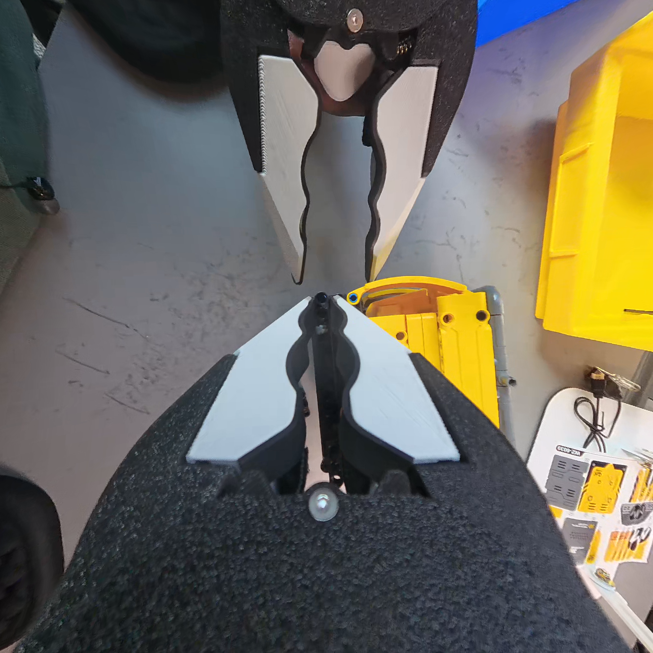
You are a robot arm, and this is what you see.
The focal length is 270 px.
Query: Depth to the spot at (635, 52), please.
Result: 7.5in.
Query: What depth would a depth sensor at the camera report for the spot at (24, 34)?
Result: 6.8in.
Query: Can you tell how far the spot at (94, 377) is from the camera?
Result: 7.9in.
